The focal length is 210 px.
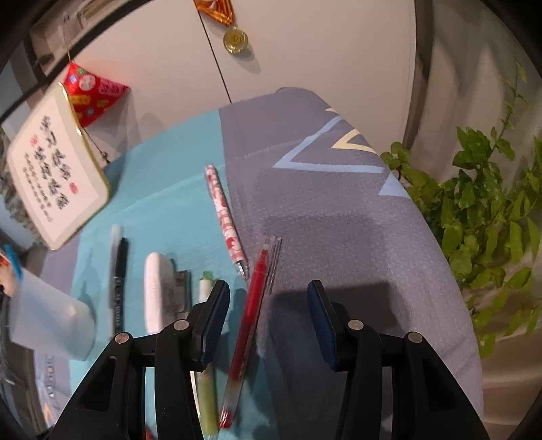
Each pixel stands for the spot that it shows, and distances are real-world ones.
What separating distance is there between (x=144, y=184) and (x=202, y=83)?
0.335 metres

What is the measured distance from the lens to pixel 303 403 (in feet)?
0.307

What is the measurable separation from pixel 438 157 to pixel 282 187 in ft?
2.250

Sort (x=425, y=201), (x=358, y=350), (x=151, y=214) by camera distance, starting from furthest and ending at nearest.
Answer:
(x=425, y=201) > (x=151, y=214) > (x=358, y=350)

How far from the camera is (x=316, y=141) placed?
211 mm

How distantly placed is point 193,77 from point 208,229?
440mm

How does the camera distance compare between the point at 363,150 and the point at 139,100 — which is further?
the point at 139,100

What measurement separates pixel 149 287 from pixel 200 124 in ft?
0.902

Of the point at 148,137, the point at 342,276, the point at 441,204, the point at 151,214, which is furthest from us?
the point at 148,137

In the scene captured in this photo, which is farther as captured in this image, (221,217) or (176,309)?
(221,217)

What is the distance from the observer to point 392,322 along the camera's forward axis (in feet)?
0.357

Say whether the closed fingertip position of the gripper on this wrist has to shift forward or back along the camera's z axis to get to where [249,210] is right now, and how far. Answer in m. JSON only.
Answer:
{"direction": "forward", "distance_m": 0.050}

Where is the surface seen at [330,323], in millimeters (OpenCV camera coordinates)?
(25, 38, 78)

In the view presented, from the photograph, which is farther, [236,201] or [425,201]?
[425,201]

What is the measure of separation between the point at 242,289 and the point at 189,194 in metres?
0.121

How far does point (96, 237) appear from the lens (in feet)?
0.706

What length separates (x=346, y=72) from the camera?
0.392m

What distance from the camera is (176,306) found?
138mm

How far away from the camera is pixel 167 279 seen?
0.144m

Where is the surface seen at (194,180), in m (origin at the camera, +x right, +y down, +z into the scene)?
(-0.083, -0.057, 0.218)

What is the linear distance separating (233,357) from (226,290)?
4.9cm

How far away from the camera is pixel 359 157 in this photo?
18.6 cm

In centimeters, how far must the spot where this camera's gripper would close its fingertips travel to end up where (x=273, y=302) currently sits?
1.2

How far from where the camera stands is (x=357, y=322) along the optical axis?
76 millimetres

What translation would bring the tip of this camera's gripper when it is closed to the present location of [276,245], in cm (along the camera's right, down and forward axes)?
(0.4, -2.6, 2.7)

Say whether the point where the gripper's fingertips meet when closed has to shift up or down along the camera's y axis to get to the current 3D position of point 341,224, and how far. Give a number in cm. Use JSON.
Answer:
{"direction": "up", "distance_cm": 4.1}

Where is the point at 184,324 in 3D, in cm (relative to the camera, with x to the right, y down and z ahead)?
(-3.5, 3.9, 7.5)
